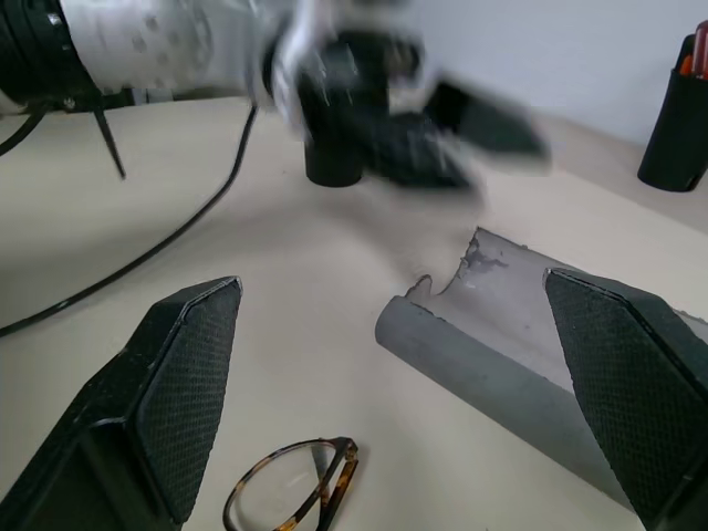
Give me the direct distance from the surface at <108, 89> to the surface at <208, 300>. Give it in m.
0.223 metres.

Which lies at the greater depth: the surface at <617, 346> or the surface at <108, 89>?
The surface at <108, 89>.

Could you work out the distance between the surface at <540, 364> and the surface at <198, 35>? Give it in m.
0.263 metres.

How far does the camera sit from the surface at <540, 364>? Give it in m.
0.255 metres.

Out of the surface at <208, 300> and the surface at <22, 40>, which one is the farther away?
The surface at <22, 40>.

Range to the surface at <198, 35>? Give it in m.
0.228 metres.

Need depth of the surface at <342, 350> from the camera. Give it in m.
0.260 metres.

